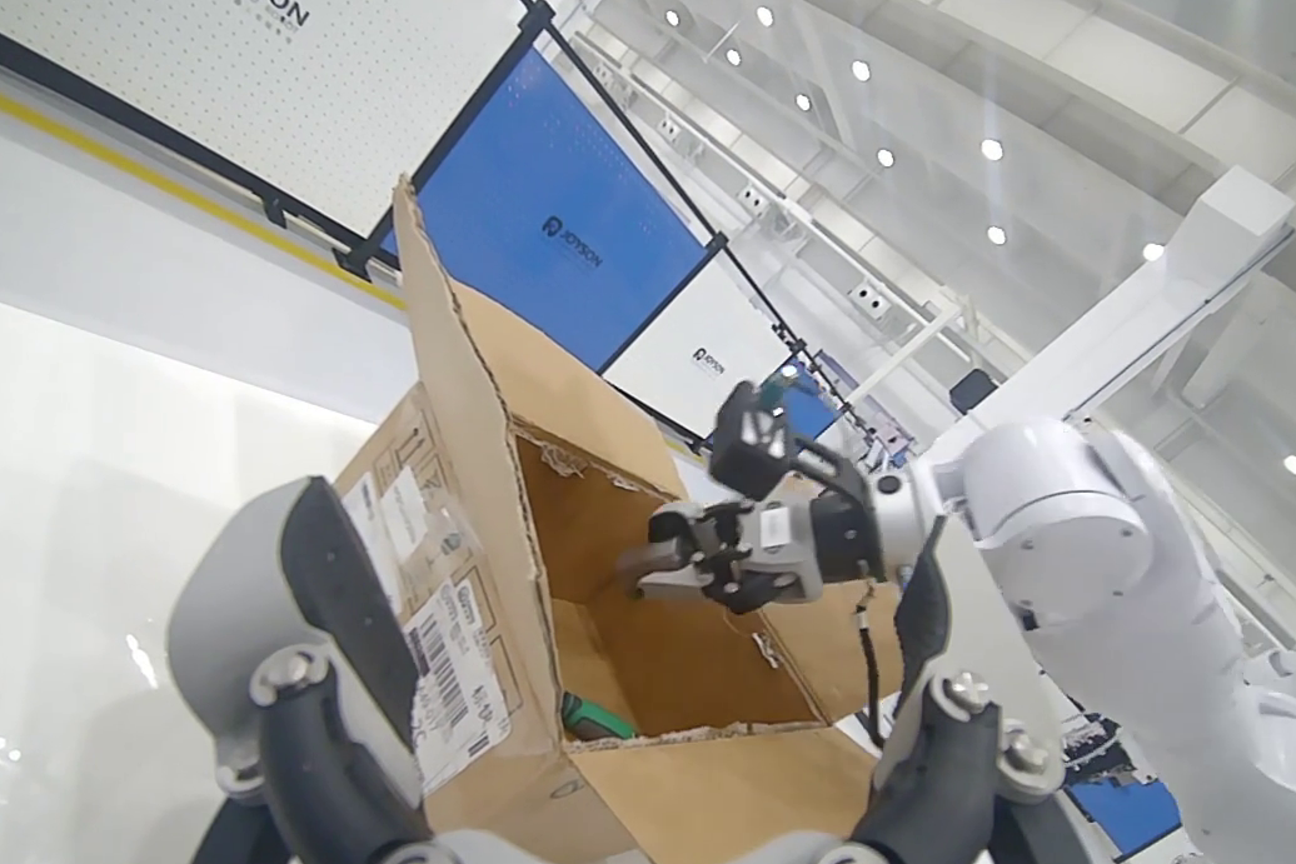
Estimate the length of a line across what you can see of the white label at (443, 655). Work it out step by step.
Real size ≈ 7.8 cm
Opposite edges: (430, 597), (469, 763)
Apparent size = √((469 - 430)² + (763 - 597)²) = 171 px
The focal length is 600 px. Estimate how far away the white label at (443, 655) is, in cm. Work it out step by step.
Depth = focal length · real size / apparent size = 600 · 7.8 / 171 = 27.4 cm
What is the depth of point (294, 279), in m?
1.930
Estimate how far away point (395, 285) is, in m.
2.502
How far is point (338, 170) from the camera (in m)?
2.044
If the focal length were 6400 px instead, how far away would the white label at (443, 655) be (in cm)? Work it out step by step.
Depth = focal length · real size / apparent size = 6400 · 7.8 / 171 = 291.9 cm
